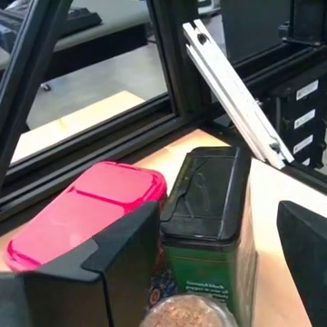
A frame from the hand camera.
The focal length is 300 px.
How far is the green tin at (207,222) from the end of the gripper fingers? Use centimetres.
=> 0.5 cm
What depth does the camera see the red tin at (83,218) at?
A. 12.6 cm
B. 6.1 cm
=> A
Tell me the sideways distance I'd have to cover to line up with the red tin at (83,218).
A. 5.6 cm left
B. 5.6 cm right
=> A
